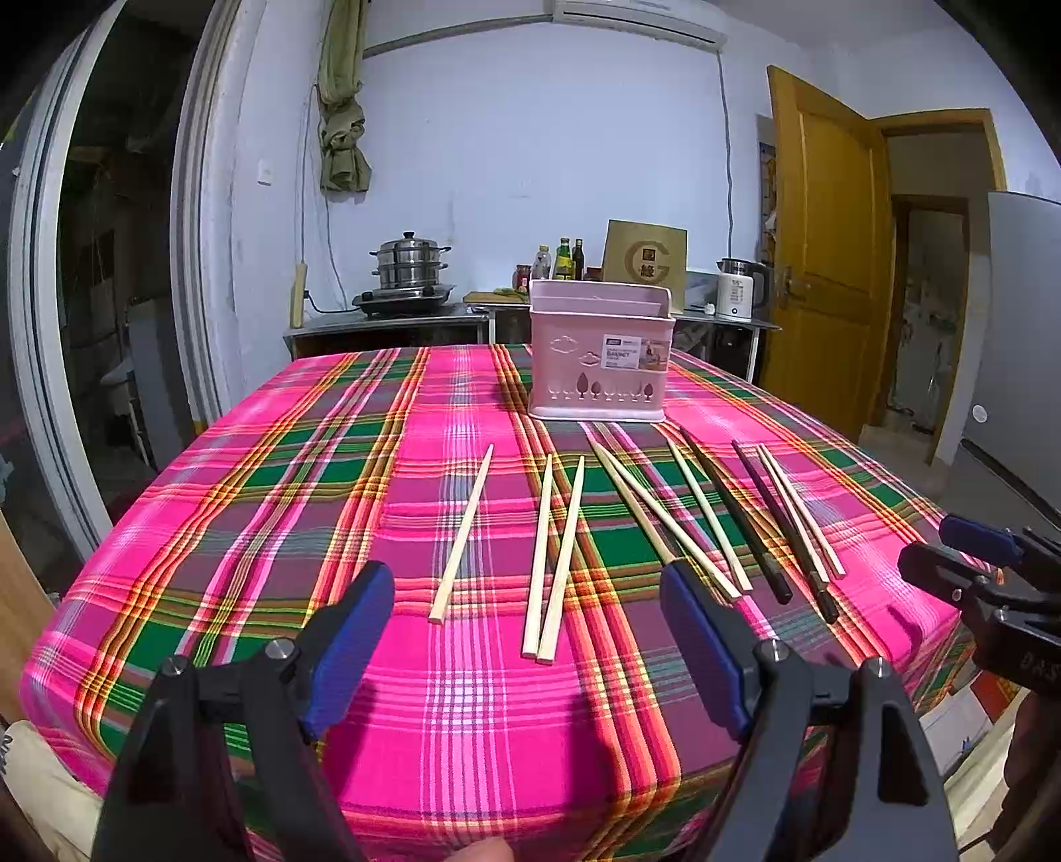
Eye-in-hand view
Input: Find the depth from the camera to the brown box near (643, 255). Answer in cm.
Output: 119.1
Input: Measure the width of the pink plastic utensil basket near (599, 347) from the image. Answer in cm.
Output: 13.8
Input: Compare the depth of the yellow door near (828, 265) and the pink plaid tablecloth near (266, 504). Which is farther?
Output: yellow door
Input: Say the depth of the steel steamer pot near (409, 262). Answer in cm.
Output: 129.2
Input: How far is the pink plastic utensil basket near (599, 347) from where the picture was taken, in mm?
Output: 378
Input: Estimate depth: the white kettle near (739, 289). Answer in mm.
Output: 1233
